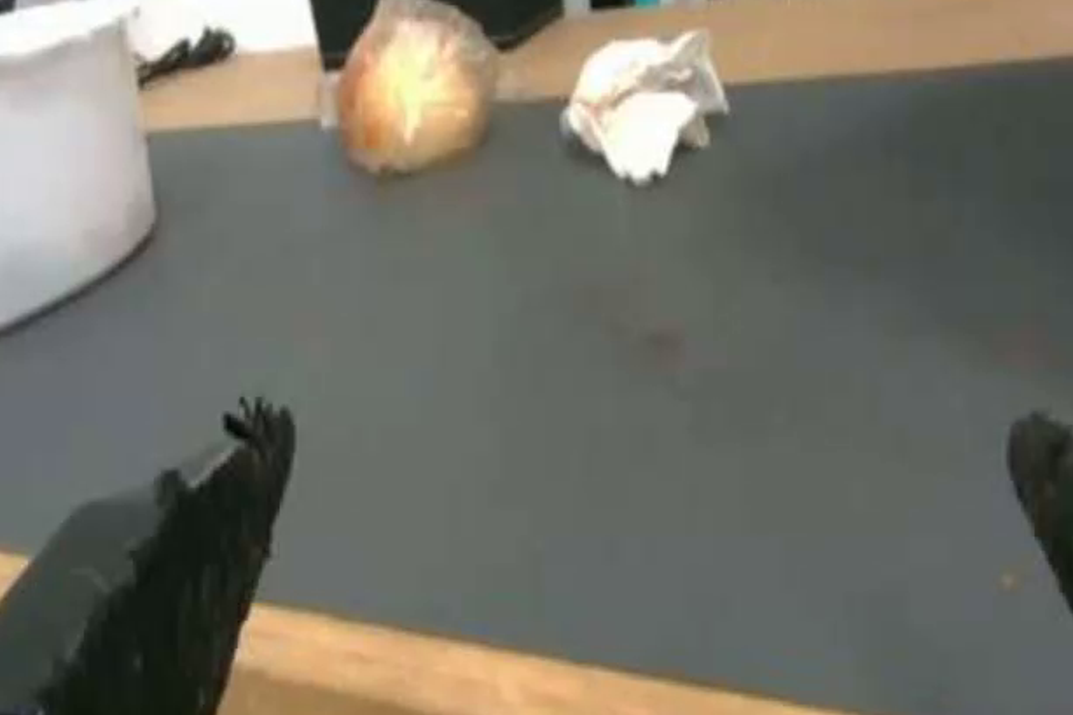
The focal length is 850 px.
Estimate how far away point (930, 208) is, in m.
0.358
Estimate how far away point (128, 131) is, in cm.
44.3
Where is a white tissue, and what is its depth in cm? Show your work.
Location: (645, 95)
Edges: (566, 130), (721, 86)
Size in the image = √((721 − 566)² + (130 − 86)²) = 161 px
Actual size ≈ 8.7 cm
Distance = focal length × actual size / size in the image = 850 × 8.7 / 161 = 45.9 cm
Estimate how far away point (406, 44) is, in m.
0.487
